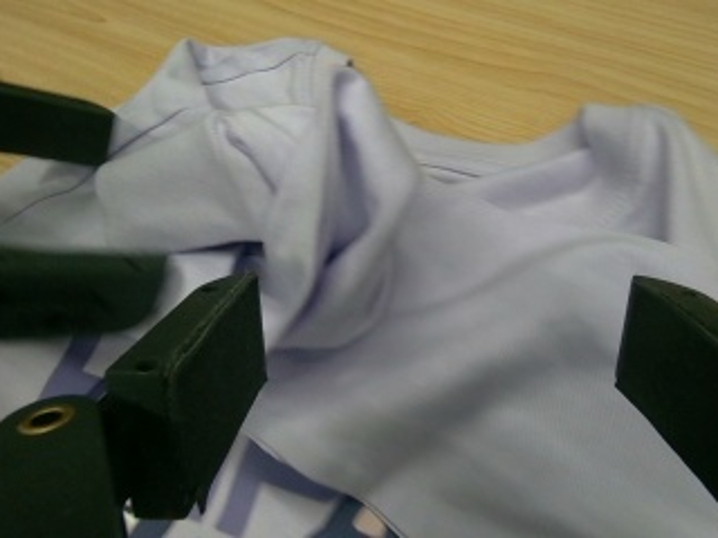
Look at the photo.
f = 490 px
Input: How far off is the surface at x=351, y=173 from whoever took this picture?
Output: 5 inches
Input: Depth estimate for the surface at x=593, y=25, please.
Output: 9 inches
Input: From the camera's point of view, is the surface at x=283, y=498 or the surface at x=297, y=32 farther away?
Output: the surface at x=297, y=32
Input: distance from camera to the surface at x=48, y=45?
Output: 11 inches
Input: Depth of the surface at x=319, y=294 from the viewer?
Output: 5 inches
